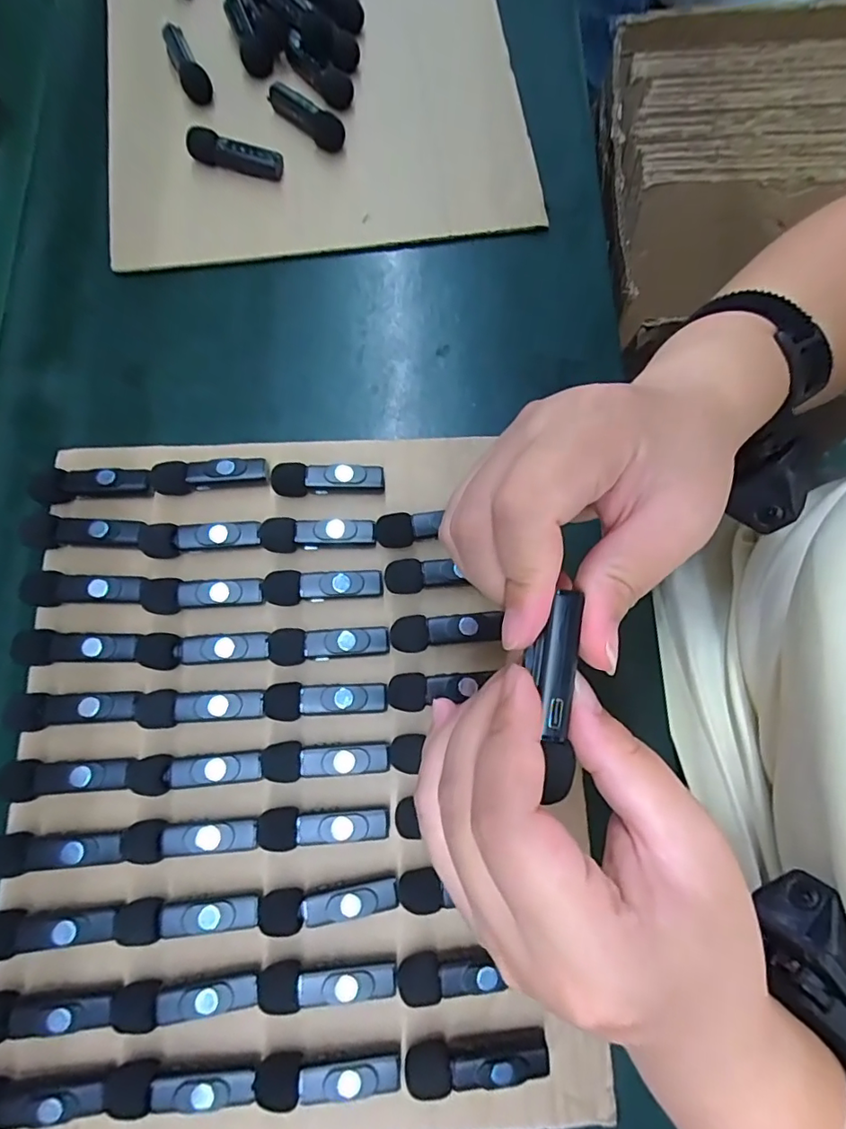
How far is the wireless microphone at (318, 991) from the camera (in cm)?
25.2
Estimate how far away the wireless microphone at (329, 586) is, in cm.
29.7
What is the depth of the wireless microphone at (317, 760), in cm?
27.6
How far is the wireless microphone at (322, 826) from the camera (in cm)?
26.8
